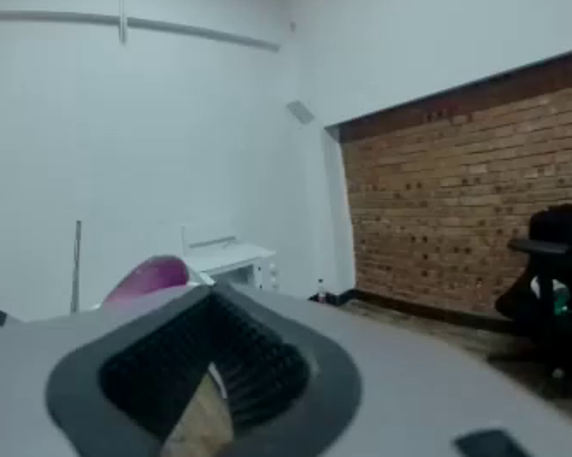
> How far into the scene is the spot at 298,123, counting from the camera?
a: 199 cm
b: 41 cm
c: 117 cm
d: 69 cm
a
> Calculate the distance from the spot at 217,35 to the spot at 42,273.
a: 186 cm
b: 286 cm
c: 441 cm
a
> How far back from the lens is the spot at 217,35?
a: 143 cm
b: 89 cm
a
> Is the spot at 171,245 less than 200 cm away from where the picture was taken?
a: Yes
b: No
a
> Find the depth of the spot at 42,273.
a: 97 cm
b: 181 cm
a
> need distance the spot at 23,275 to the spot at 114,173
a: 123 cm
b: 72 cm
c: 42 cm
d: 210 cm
b
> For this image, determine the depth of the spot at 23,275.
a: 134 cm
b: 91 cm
b
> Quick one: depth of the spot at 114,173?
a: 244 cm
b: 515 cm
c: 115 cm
c
